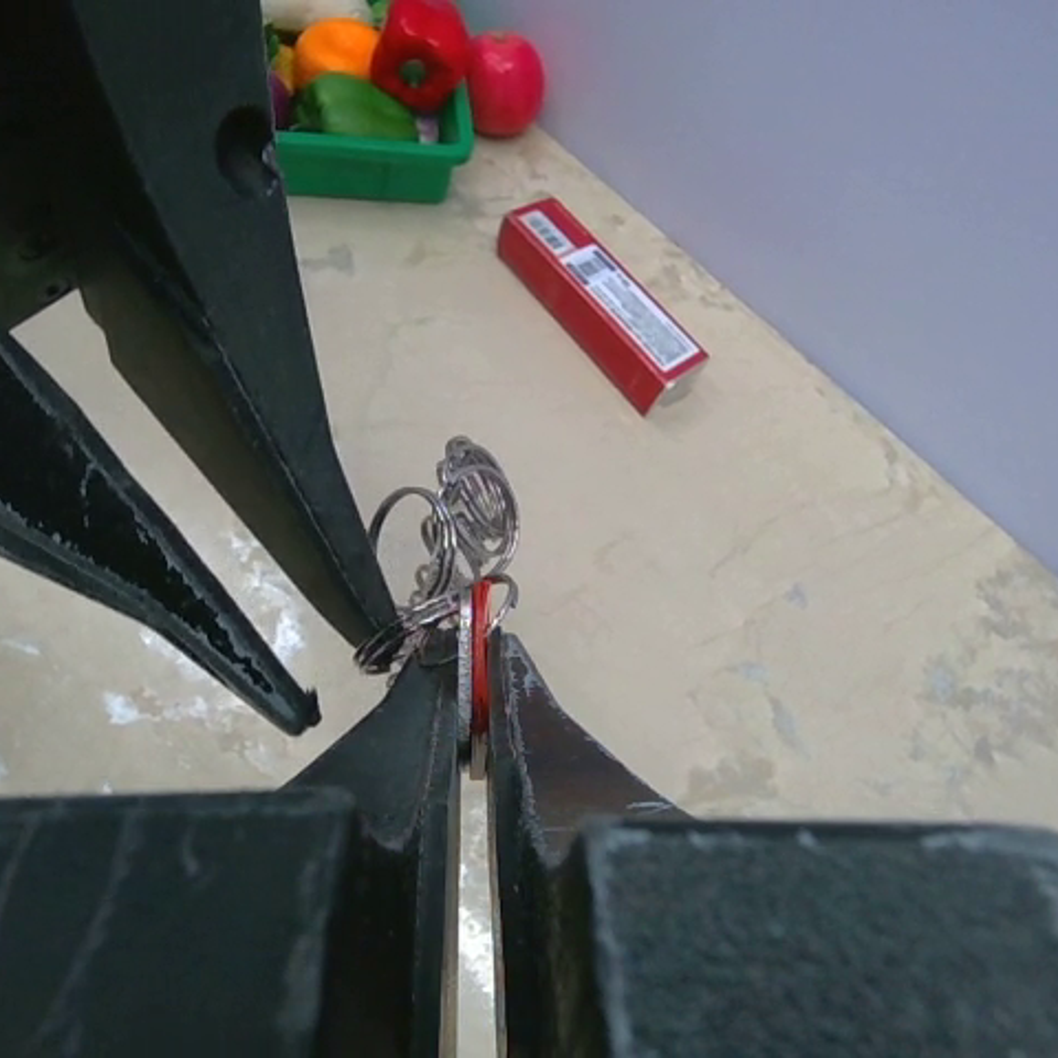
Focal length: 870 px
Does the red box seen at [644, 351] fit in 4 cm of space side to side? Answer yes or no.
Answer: no
